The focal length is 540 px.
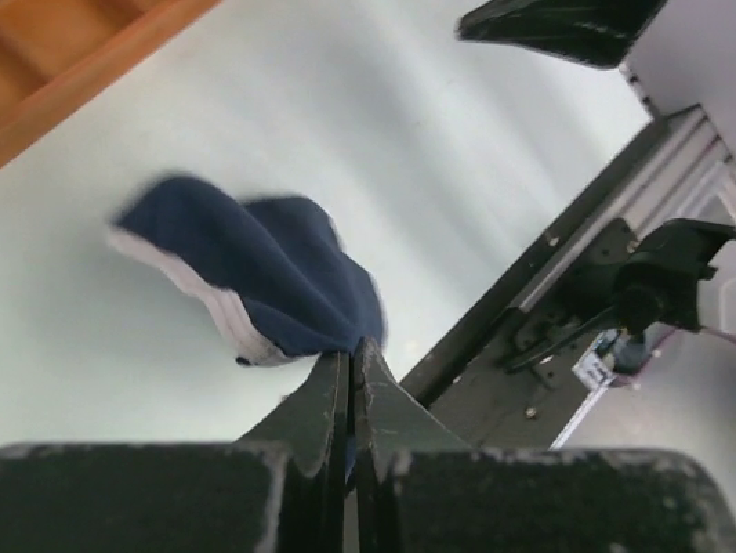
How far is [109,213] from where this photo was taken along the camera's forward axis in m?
0.397

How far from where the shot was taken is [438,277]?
1.630 feet

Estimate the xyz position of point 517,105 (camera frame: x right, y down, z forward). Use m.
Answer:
(0.152, -0.175, 0.554)

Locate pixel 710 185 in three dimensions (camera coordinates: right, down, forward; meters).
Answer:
(0.413, -0.109, 0.653)

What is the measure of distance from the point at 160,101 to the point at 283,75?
0.345ft

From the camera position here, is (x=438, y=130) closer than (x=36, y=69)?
No

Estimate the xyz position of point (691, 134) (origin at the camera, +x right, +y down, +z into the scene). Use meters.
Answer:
(0.386, -0.169, 0.646)

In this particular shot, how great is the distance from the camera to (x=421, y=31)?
0.518m

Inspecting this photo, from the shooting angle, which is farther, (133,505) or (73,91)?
(73,91)

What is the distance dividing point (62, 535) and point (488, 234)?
51.3cm

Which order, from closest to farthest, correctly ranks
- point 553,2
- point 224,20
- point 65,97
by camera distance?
1. point 553,2
2. point 65,97
3. point 224,20

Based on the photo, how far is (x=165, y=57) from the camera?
42.4cm

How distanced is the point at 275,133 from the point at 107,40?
5.62 inches

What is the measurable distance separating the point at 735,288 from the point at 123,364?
44.5 centimetres

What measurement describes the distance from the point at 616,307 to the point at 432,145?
0.716ft

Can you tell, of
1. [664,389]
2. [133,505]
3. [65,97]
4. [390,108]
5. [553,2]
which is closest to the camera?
[133,505]

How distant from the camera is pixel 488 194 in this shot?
20.78 inches

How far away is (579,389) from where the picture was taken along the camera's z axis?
53.8 cm

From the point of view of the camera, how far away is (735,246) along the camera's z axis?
16.15 inches

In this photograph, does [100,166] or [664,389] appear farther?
[664,389]

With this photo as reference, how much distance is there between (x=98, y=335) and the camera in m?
0.384

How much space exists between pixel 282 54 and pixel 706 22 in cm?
48.0

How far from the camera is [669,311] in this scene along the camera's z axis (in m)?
0.435
